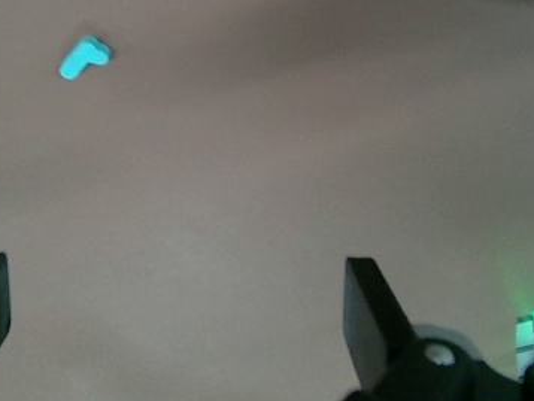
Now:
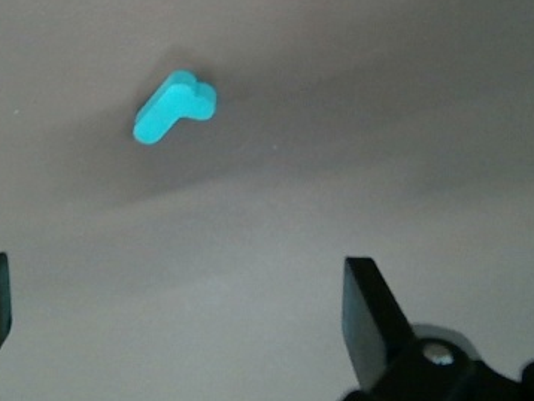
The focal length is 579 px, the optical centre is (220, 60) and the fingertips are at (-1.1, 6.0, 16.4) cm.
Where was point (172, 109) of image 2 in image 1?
[83, 58]
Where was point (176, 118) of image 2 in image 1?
[85, 63]
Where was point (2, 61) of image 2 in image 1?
out of view
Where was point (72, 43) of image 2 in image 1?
[24, 18]
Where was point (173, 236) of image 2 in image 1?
[85, 140]
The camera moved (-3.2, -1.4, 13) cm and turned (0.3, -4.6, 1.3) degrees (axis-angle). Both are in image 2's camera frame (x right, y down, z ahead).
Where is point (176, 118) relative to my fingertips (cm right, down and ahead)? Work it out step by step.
In image 1: (85, 63)
Lens distortion: small
Without the rotation = (85, 63) rotated by (-0.3, 4.6, -1.3) degrees = (133, 68)
Parallax in y = 68 − 118 = -50 px
Pixels from centre = 68 − 60 = 8 px
Depth = (focal length × move down − pixels from centre × move ahead) ÷ parallax = (579 × (-1.4) − 8 × 13) ÷ (-50) = (-810.6 − 104) ÷ (-50) = -914.6 ÷ (-50) = 18.3 cm
Right of the camera = (x − centre x) × depth ÷ focal length = (176 − 220) × 18.3 ÷ 579 = -1.4 cm
Down from the camera = (y − centre y) × depth ÷ focal length = (118 − 60) × 18.3 ÷ 579 = 1.8 cm
Offset = (right, down, depth) − fingertips = (-1.4, 1.8, 18.3) − (-1.1, 6.0, 16.4) = (-0.3, -4.2, 1.9) cm
Between the fingers? no
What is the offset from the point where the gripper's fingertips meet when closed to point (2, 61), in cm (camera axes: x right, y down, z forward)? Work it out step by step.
In image 1: out of view, so can't triangulate
Estimated depth ≈ 17.5 cm
Right of the camera = (x − centre x) × depth ÷ focal length = (2 − 220) × 17.5 ÷ 579 = -6.6 cm
Down from the camera = (y − centre y) × depth ÷ focal length = (61 − 60) × 17.5 ÷ 579 = 0.0 cm
Offset = (right, down, depth) − fingertips = (-6.6, 0.0, 17.5) − (-1.1, 6.0, 16.4) = (-5.5, -6.0, 1.1) cm
Between the fingers? no
